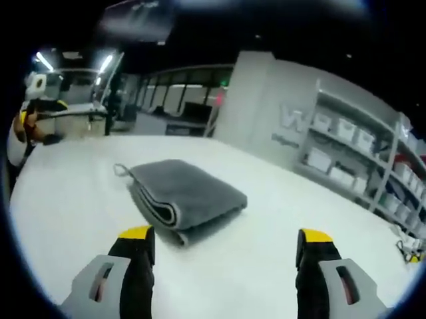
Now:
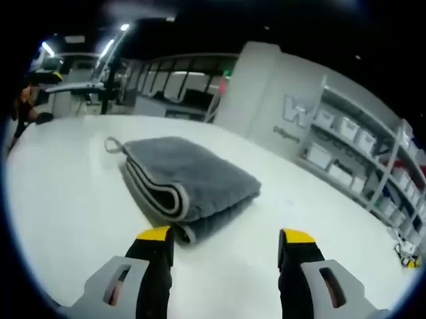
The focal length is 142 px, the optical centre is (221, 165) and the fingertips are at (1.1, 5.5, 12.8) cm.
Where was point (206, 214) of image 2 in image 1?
[196, 224]
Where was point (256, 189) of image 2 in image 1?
[243, 201]
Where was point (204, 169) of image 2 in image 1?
[196, 188]
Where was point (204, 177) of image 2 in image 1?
[196, 194]
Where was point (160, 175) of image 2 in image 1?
[160, 194]
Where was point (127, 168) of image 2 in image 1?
[135, 189]
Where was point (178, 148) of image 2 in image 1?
[175, 170]
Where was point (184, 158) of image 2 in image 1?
[179, 179]
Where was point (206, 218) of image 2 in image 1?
[196, 227]
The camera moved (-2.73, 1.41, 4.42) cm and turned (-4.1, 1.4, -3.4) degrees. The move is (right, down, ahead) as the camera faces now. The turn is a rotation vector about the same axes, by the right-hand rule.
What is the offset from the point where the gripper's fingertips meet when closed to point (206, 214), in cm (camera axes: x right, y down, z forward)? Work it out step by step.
In image 1: (196, 224)
Lens distortion: too large to triangulate
Depth ~ 12.6 cm
Right of the camera ~ -1.5 cm
Down from the camera ~ 4.6 cm
Offset = (right, down, depth) - fingertips = (-1.5, 4.6, 12.6) - (1.1, 5.5, 12.8) = (-2.6, -0.9, -0.2) cm
Between the fingers? maybe
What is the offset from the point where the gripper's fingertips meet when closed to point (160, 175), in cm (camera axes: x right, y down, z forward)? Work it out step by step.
In image 1: (160, 194)
Lens distortion: small
With the camera's turn undone = (160, 194) rotated by (4.1, -1.4, 3.4) degrees = (155, 180)
Parallax in x = 155 - 160 = -5 px, too small to triangulate
Depth ~ 13.8 cm
Right of the camera ~ -6.5 cm
Down from the camera ~ 1.1 cm
Offset = (right, down, depth) - fingertips = (-6.5, 1.1, 13.8) - (1.1, 5.5, 12.8) = (-7.6, -4.4, 1.0) cm
Between the fingers? no
